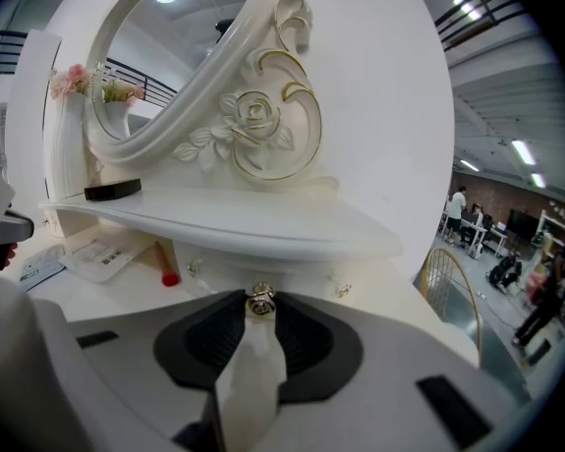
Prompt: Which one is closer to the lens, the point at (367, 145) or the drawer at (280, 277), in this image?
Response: the drawer at (280, 277)

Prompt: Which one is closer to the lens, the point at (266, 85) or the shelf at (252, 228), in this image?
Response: the shelf at (252, 228)

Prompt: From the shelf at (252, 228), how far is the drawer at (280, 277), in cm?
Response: 3.6 cm

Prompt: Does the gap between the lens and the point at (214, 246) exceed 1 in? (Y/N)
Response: Y

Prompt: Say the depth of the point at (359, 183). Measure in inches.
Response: 8.0 in

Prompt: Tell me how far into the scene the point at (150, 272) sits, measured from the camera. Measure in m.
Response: 0.141 m

